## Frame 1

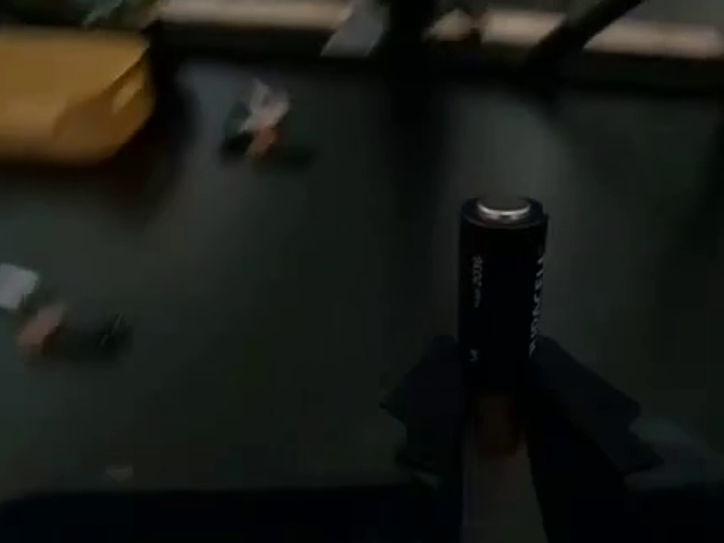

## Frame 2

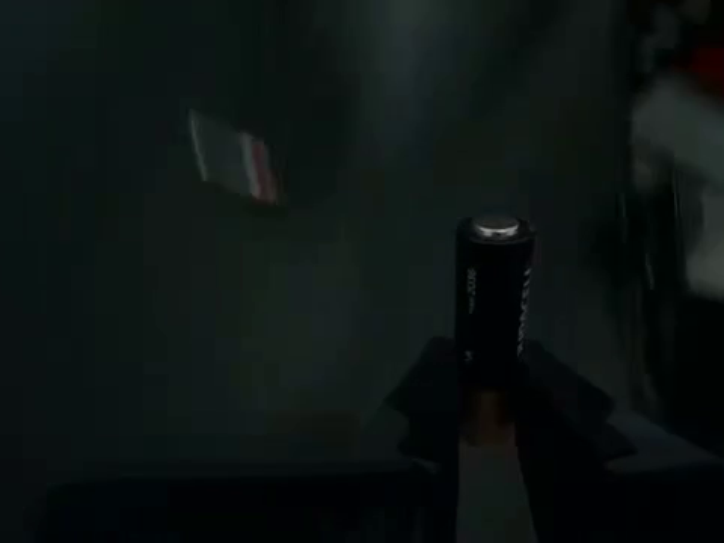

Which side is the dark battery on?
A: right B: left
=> A
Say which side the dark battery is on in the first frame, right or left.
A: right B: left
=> A
